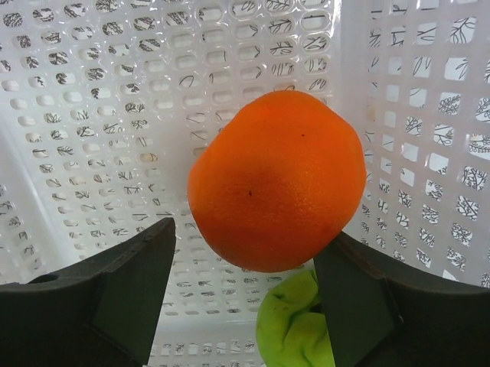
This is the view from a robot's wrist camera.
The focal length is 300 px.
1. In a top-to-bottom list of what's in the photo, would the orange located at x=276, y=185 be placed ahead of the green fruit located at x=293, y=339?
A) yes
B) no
A
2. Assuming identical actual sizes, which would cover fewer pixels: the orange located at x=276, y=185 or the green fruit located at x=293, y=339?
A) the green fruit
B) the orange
A
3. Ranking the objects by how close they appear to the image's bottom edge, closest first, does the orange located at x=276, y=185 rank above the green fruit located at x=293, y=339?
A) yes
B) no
B
